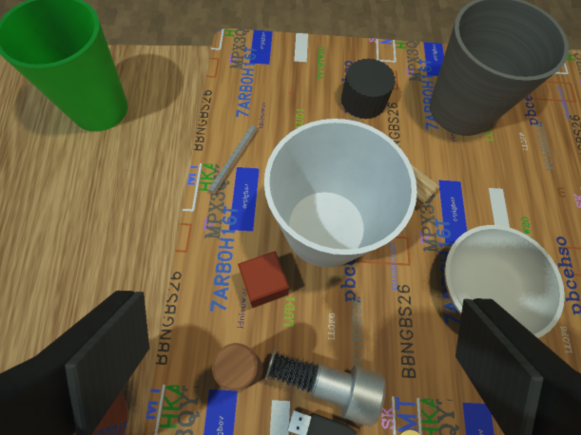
Find the distance between the block at pixel <263, 279> and the camera. Measure in m. No need to be exact.
=> 0.25m
Would you say the bolt at pixel <334, 386> sits under 0.11m away from the camera?
=> no
Given the USB stick at pixel <322, 431> and the surface at <291, 275>, return the one closer to the camera.
=> the USB stick at pixel <322, 431>
Say the depth of the bowl at pixel <506, 275>. Measure in m. No need to be exact.
=> 0.28m
What is the depth value of the cylinder at pixel <237, 367>? Measure in m. No need to be exact.
=> 0.18m
Report the depth value at the cup at pixel <338, 190>. Measure in m. No need to be exact.
=> 0.30m
Give me the range from the camera to the surface at <322, 408>. Measure in m. No need to be exact.
=> 0.24m
